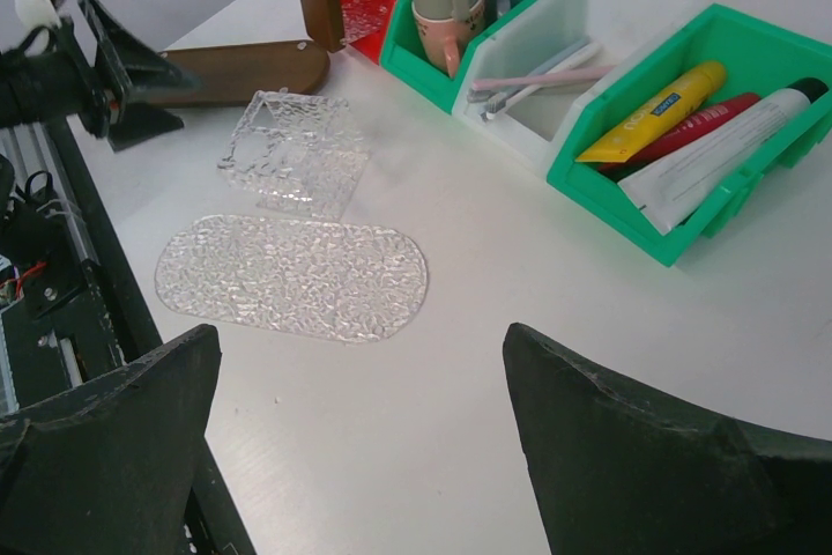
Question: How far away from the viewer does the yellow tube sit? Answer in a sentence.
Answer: The yellow tube sits 390 mm from the camera.

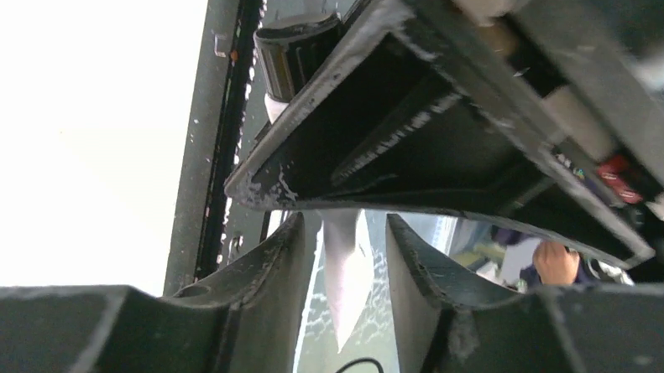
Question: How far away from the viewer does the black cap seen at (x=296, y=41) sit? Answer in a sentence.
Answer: The black cap seen at (x=296, y=41) sits 106 mm from the camera.

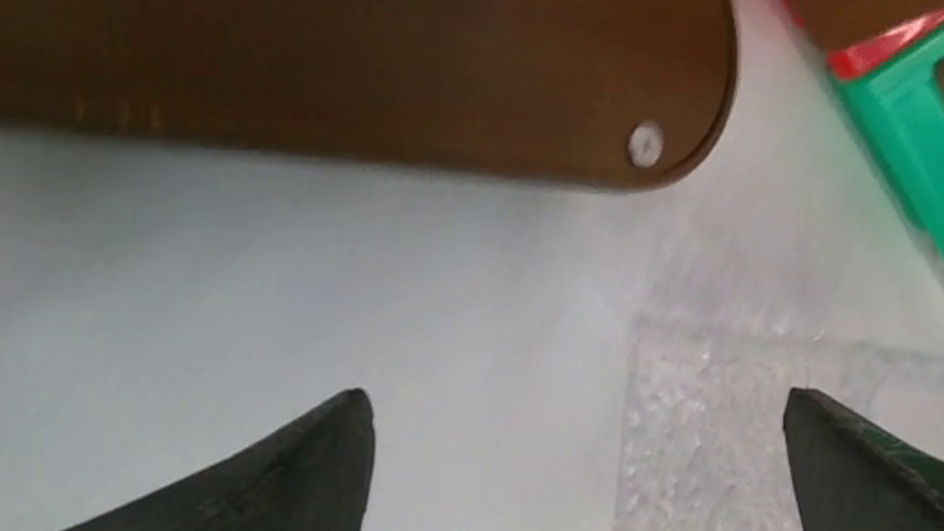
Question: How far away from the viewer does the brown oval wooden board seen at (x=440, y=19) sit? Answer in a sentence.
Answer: The brown oval wooden board seen at (x=440, y=19) sits 183 mm from the camera.

